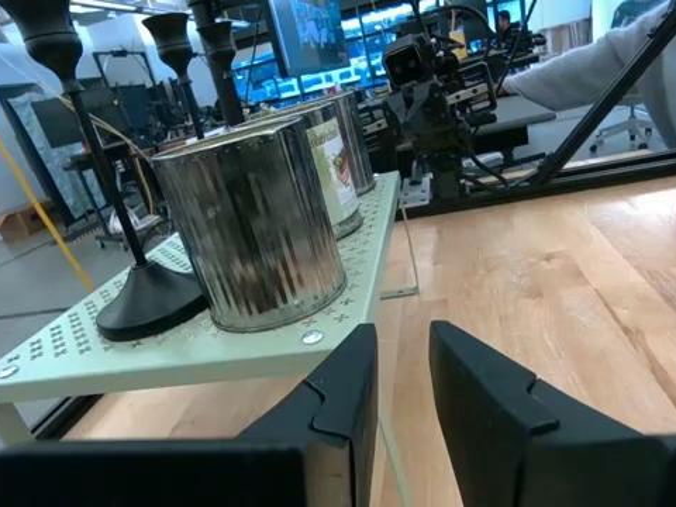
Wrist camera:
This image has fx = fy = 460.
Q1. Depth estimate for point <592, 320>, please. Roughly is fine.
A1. 0.39 metres

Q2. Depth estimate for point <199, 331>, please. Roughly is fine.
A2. 0.24 metres

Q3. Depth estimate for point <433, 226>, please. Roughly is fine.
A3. 0.70 metres

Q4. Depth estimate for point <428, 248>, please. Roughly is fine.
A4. 0.62 metres

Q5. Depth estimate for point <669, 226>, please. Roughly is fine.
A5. 0.51 metres

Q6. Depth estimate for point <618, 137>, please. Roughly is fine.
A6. 3.74 metres

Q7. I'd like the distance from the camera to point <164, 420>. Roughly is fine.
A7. 0.41 metres

